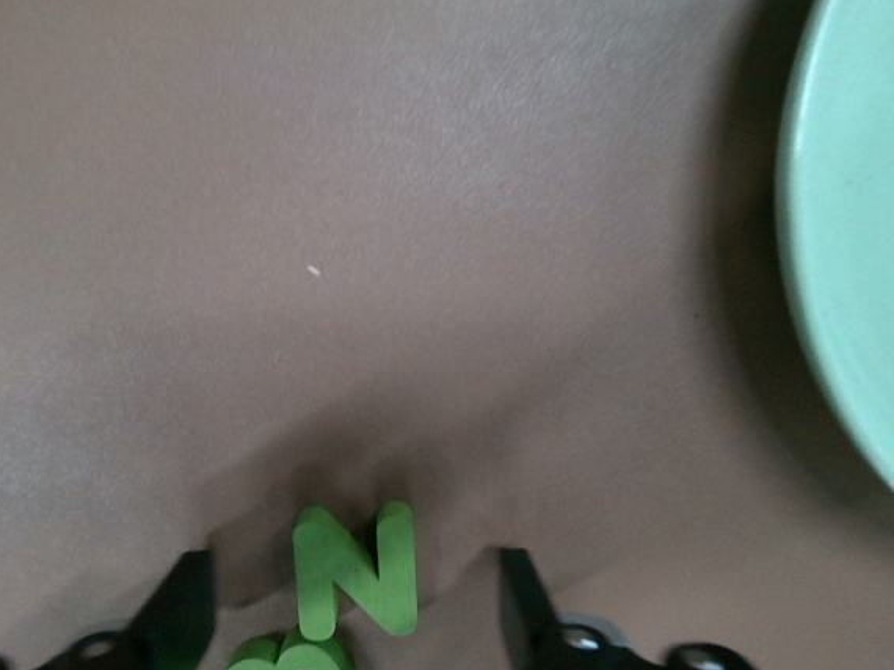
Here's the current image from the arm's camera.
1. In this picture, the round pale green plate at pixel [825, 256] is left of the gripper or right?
right
